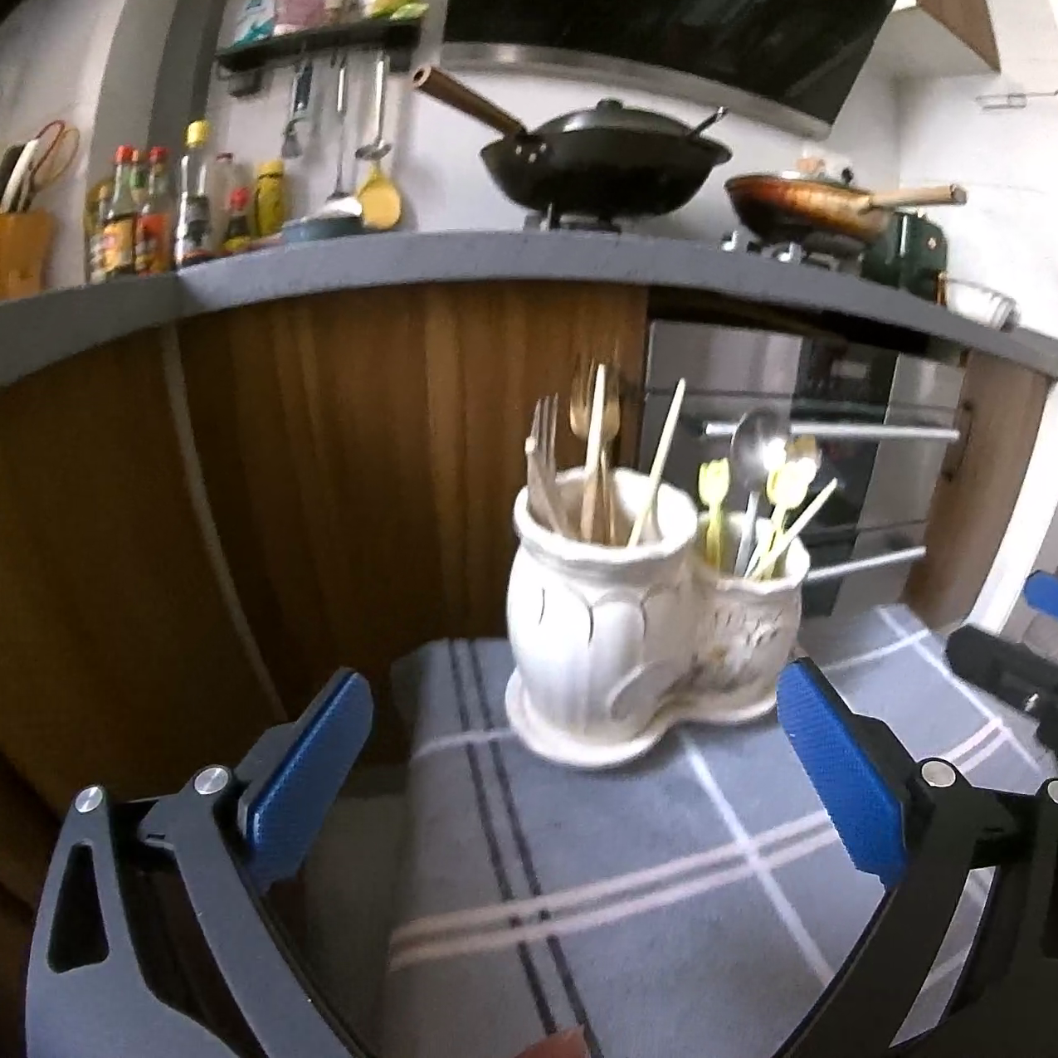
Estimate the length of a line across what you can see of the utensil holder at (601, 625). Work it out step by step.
Actual size ≈ 9.1 cm
Edge pixels: (508, 624), (694, 624)
Size in pixels = 694 - 508 = 186 px
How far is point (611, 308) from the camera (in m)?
0.467
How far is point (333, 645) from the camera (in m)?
0.556
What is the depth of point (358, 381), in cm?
43.1
